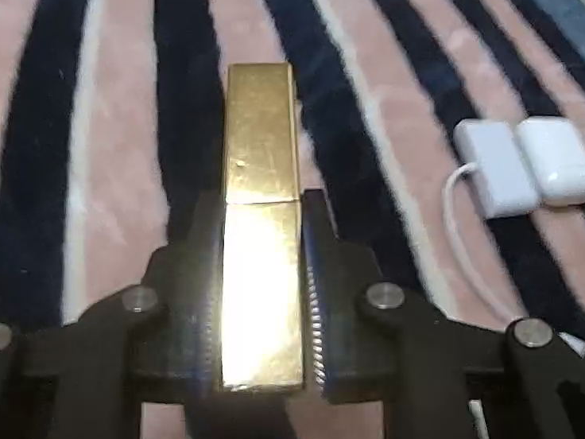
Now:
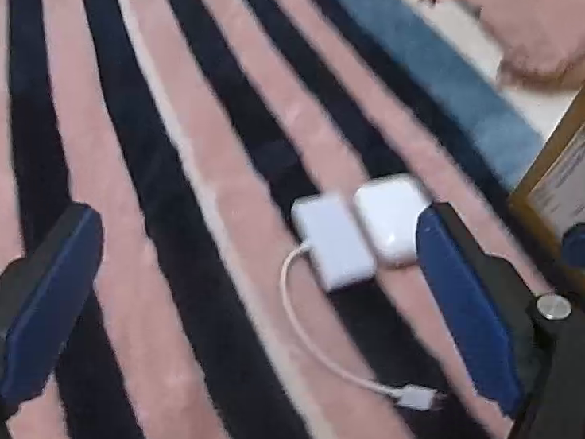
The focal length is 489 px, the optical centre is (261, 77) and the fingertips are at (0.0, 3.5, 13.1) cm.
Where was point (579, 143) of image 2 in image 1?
out of view
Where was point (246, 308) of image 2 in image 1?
[403, 223]
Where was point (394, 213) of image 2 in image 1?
[558, 151]
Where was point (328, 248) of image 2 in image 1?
[495, 172]
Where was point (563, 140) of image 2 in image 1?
out of view
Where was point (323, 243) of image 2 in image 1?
[490, 166]
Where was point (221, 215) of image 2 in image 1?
[383, 122]
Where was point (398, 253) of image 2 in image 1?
[560, 192]
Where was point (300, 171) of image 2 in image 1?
[462, 96]
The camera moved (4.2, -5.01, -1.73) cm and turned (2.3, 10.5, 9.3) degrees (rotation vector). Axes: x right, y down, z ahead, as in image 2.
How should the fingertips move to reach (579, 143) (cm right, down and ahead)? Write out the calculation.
In image 1: out of view, so can't triangulate
Estimated depth ≈ 22.4 cm
Right of the camera ≈ 17.4 cm
Down from the camera ≈ 3.6 cm
Offset = (right, down, depth) − fingertips = (17.4, 3.6, 22.4) − (0.0, 3.5, 13.1) = (17.4, 0.1, 9.3) cm
Between the fingers? no
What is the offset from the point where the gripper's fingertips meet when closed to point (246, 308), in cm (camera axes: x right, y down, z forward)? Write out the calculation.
In image 1: (403, 223)
Lens distortion: too large to triangulate
Estimated depth ≈ 21.7 cm
Right of the camera ≈ -0.7 cm
Down from the camera ≈ 11.1 cm
Offset = (right, down, depth) − fingertips = (-0.7, 11.1, 21.7) − (0.0, 3.5, 13.1) = (-0.7, 7.6, 8.6) cm
Between the fingers? no
